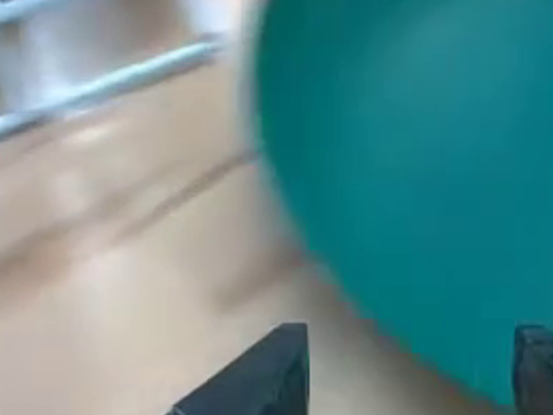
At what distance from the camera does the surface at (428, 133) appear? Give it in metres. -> 0.225 m
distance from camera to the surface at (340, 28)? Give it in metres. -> 0.248 m
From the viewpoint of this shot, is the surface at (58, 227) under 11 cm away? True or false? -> false
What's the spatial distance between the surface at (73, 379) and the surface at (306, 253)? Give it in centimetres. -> 7.3 cm
